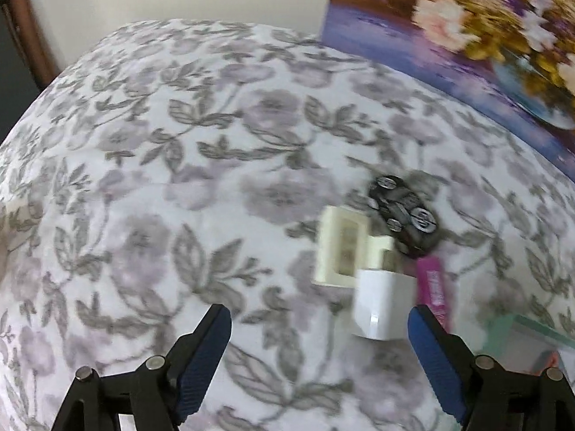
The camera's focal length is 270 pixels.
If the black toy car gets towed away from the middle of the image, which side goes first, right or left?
right
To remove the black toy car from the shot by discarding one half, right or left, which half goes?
right
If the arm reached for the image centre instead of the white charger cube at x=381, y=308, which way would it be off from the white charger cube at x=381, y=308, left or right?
left
